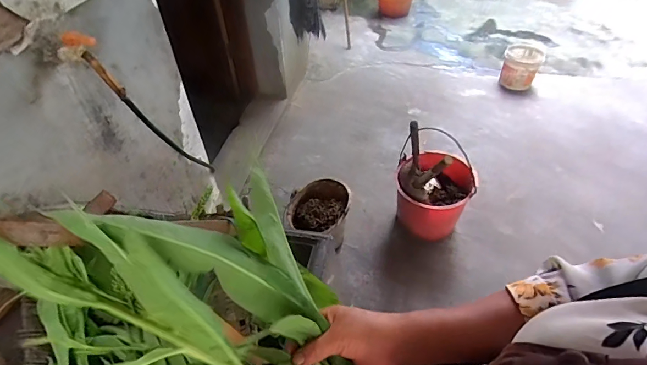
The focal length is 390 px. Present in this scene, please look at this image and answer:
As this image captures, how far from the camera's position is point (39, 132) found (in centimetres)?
75.0

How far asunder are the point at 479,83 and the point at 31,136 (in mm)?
2538

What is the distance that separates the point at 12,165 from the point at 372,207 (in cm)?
134.9

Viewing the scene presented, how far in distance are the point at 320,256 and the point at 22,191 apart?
1.926 ft

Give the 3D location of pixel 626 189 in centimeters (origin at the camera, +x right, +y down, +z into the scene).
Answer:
(146.0, 3.5, 188.8)

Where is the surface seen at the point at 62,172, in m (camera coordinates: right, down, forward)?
(-0.554, -0.022, 0.812)

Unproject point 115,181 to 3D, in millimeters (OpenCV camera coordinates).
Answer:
(-533, -3, 979)

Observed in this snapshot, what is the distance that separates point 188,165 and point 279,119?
3.145 feet

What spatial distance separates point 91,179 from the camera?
2.940 feet

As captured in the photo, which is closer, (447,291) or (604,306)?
(604,306)

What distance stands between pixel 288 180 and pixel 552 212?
1219 millimetres

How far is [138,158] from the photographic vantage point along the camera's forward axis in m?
1.061

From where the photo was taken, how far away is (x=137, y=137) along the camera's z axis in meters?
1.042

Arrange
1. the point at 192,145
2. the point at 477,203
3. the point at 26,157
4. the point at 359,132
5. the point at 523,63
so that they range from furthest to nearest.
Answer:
the point at 523,63, the point at 359,132, the point at 477,203, the point at 192,145, the point at 26,157

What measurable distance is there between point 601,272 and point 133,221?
1.450 feet

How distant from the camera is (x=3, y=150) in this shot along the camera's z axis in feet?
2.258

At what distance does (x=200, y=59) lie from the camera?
200.2 cm

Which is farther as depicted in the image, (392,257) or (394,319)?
(392,257)

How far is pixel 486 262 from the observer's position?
1587mm

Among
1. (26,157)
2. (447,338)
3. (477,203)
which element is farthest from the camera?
(477,203)

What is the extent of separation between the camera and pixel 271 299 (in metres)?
0.392

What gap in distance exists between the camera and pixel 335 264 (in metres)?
1.520

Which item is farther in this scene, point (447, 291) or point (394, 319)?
point (447, 291)
